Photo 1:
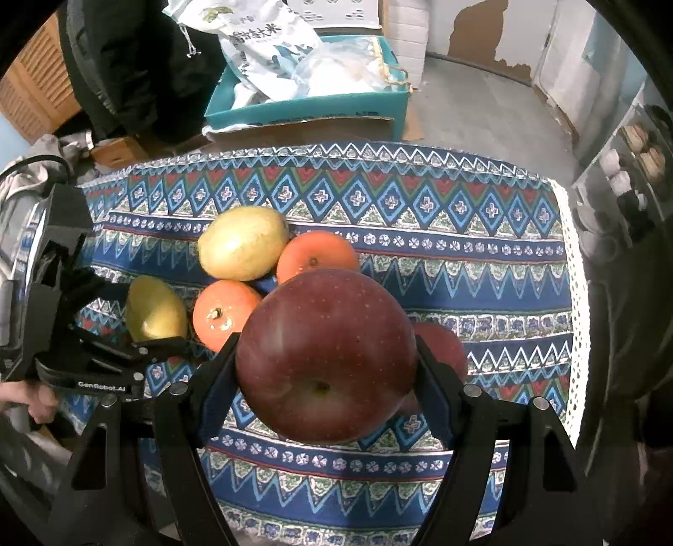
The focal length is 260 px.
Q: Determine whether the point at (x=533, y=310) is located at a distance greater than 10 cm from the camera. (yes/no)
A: yes
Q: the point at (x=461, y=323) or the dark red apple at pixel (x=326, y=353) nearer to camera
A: the dark red apple at pixel (x=326, y=353)
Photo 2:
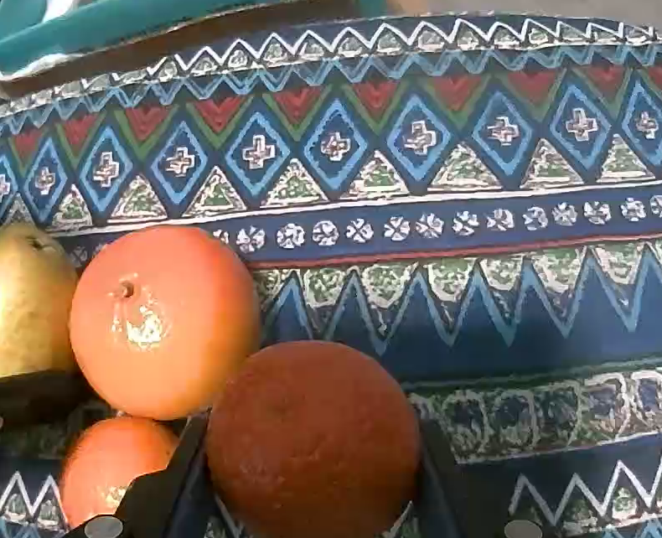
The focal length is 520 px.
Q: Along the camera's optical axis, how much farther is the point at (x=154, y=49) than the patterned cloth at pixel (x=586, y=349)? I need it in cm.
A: 22.2 cm
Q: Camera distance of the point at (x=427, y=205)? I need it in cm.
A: 20.7 cm
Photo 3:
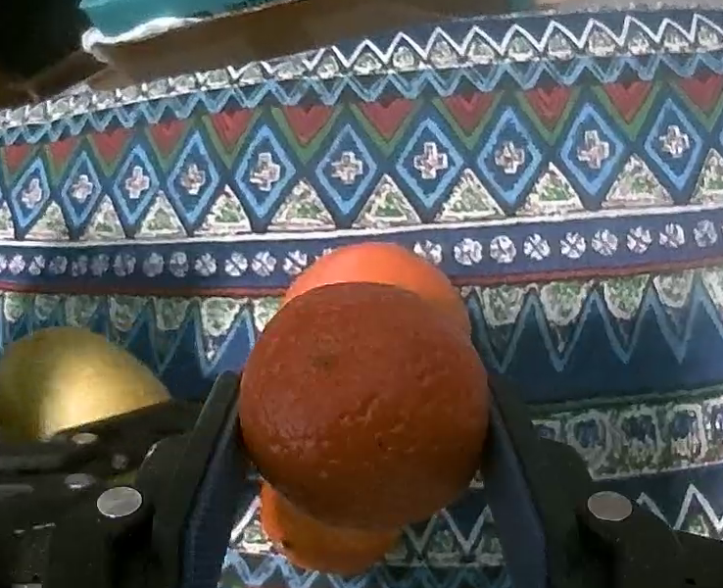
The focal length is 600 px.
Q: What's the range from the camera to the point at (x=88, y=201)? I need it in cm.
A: 29.0 cm
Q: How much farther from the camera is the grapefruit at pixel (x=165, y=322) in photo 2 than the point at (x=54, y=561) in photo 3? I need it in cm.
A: 8.0 cm
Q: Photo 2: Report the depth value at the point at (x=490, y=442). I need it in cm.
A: 16.4 cm
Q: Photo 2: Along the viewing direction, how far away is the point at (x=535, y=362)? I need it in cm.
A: 17.4 cm
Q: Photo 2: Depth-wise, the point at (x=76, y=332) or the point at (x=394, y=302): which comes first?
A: the point at (x=76, y=332)
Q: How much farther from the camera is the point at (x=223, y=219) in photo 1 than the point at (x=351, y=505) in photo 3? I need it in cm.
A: 10.6 cm
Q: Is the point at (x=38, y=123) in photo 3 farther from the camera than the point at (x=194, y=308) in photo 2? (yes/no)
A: yes
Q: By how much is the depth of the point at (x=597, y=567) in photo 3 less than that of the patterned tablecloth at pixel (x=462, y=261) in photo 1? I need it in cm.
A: 15.5 cm
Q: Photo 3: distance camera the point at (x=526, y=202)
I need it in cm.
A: 24.2 cm
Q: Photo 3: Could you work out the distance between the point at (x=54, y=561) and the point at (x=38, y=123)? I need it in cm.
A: 31.1 cm
